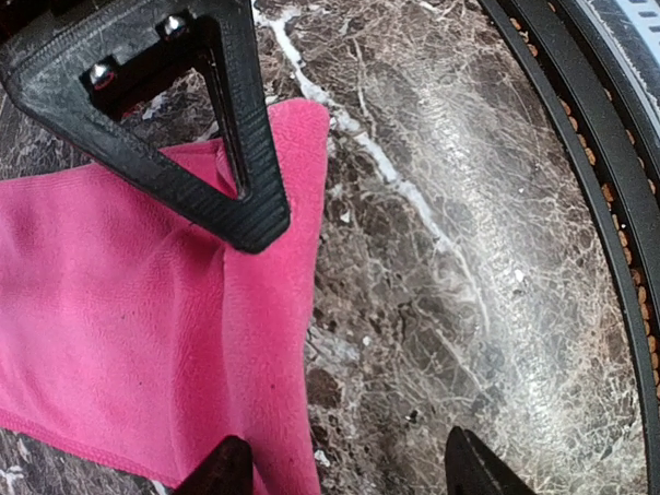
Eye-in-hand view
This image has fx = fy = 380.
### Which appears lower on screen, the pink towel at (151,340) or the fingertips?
The fingertips.

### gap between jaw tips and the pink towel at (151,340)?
Around 0.085 meters.

